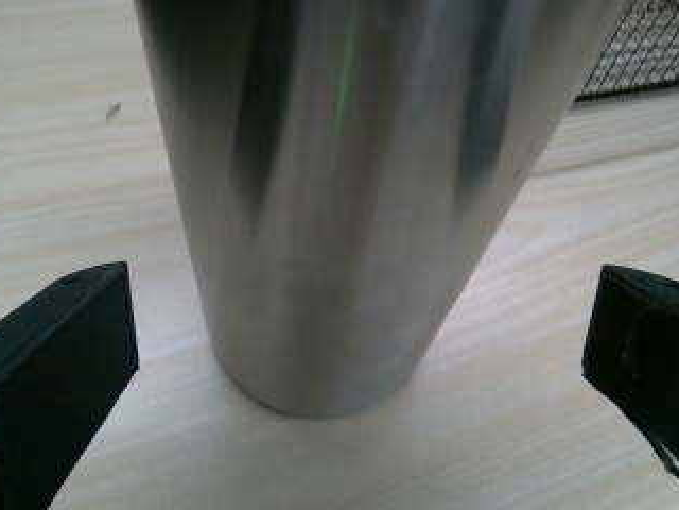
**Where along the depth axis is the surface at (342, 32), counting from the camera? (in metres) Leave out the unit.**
0.063

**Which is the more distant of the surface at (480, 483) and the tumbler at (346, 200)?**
surface at (480, 483)

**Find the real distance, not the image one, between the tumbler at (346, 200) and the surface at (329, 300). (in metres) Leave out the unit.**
0.031

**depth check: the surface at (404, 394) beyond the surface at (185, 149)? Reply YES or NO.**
YES

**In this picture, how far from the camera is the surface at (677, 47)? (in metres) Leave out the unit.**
0.367

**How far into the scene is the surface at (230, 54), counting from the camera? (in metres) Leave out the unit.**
0.070

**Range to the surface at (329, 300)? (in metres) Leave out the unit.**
0.108

